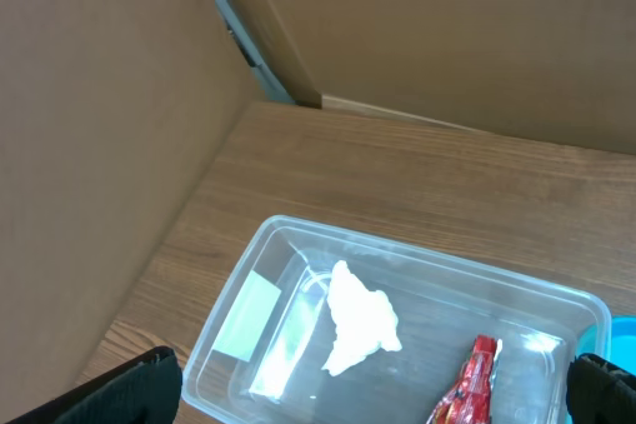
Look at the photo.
(1) How far do the fingertips need to slide left or right to match up with the red snack wrapper at (459, 420)? Reply in plain English.
Solution: For the fingers to line up with the red snack wrapper at (459, 420), the hand should shift 0.072 meters to the right.
(2) How far to go forward till I'm level with the white tissue wad at (362, 313)? Reply in plain English.
Solution: Only counting the approach direction, the white tissue wad at (362, 313) is forward of the fingertip plane by 0.246 meters.
(3) Would a move to the left bring the gripper in line with the white tissue wad at (362, 313)?
Solution: Yes.
(4) Per the end effector's camera, does it need to go up or down to point at the red snack wrapper at (459, 420)? Reply in plain English.
Solution: To line up on the red snack wrapper at (459, 420), the camera view shows the gripper should go down.
(5) Determine the axial distance between the fingertips and the red snack wrapper at (459, 420). Reply in plain English.
Solution: In the pointing direction, the distance still to close between the jaws and the red snack wrapper at (459, 420) is 0.168 meters.
